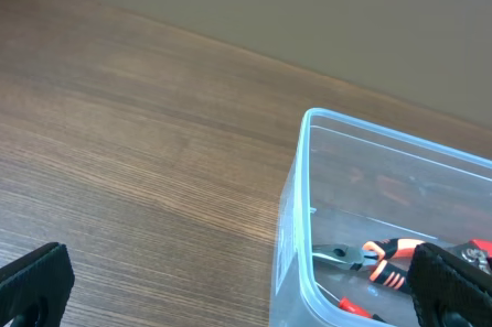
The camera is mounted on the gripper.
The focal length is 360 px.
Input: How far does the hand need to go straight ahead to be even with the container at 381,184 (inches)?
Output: 8.4 inches
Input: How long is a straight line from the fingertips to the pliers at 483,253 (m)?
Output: 0.328 meters
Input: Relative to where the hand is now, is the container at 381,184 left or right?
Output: right
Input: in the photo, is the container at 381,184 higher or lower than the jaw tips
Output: higher
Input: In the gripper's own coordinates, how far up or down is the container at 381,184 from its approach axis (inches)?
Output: down by 4.7 inches
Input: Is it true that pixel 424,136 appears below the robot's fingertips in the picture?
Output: no
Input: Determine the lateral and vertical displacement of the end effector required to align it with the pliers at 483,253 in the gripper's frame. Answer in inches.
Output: right by 8.7 inches, down by 6.7 inches
